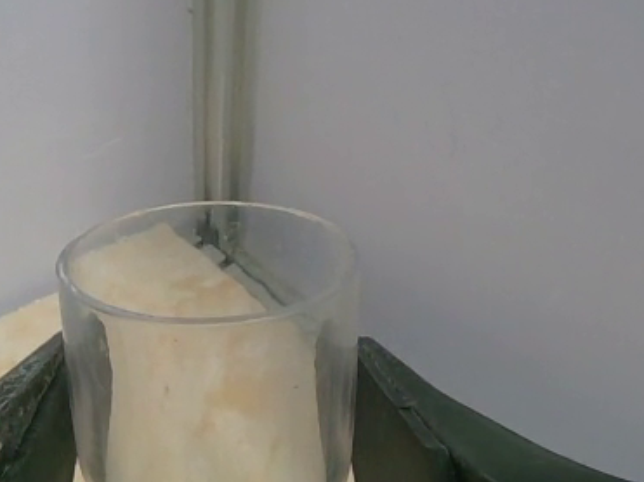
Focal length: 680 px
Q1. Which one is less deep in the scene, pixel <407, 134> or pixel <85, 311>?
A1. pixel <85, 311>

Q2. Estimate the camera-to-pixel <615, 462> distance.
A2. 0.377m

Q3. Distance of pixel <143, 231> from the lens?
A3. 0.152m

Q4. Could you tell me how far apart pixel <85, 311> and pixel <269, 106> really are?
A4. 0.369m

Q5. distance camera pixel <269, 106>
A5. 0.463m

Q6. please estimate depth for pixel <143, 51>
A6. 0.427m

